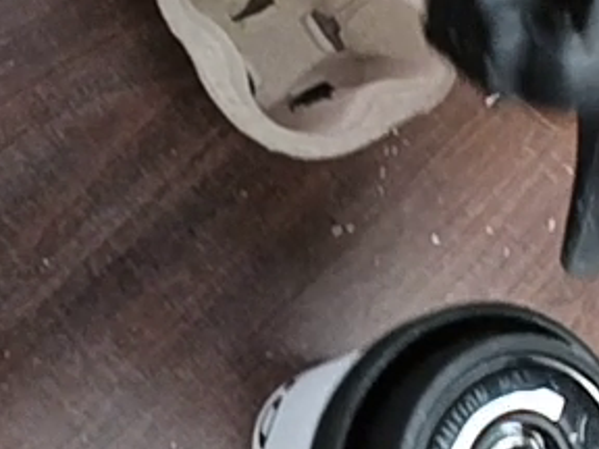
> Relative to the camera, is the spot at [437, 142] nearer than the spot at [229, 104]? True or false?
False
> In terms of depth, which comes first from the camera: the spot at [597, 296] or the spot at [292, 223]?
The spot at [292, 223]
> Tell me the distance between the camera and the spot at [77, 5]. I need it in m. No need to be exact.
0.26 m
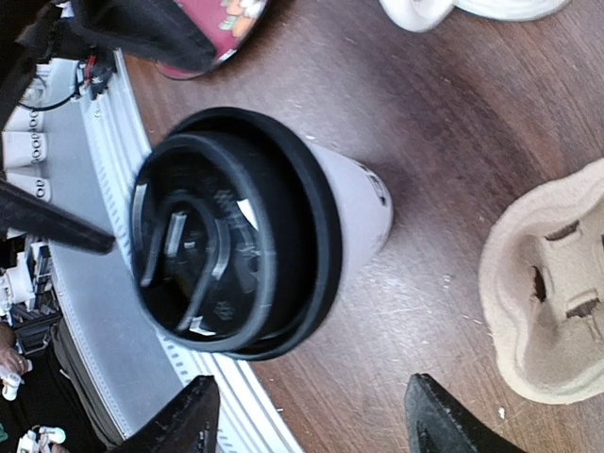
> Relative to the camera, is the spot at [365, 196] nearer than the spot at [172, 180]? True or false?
False
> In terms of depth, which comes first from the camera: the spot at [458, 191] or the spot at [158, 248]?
The spot at [158, 248]
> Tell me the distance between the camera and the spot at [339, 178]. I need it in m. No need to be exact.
0.12 m
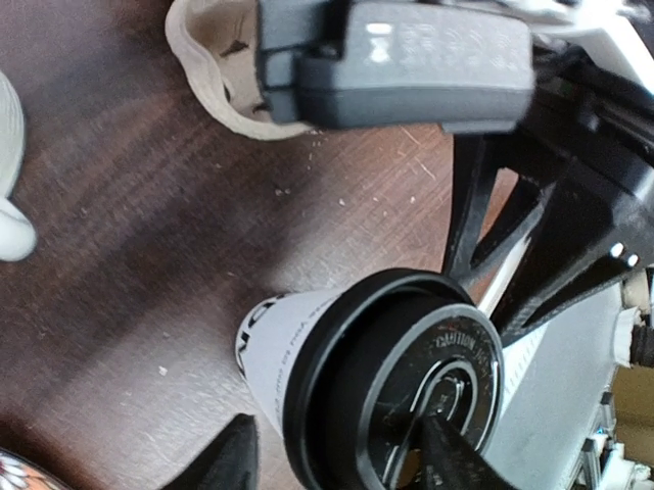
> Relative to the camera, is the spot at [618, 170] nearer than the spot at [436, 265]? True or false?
True
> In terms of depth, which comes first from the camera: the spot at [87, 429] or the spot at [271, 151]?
The spot at [87, 429]
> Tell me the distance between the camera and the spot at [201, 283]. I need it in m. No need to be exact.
0.17 m
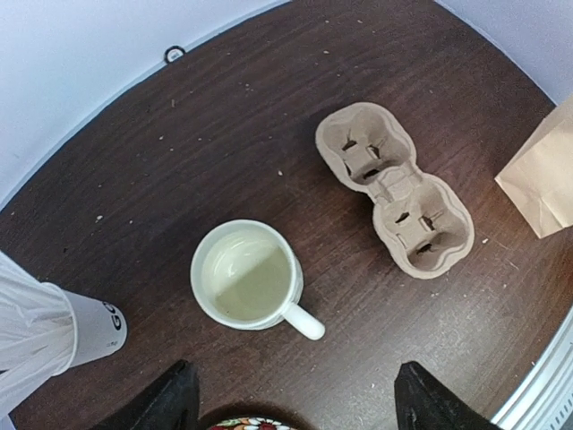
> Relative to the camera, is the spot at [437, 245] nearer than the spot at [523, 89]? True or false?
True
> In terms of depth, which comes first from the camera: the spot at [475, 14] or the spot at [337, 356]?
The spot at [337, 356]
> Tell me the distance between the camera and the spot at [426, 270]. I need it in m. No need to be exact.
0.28 m
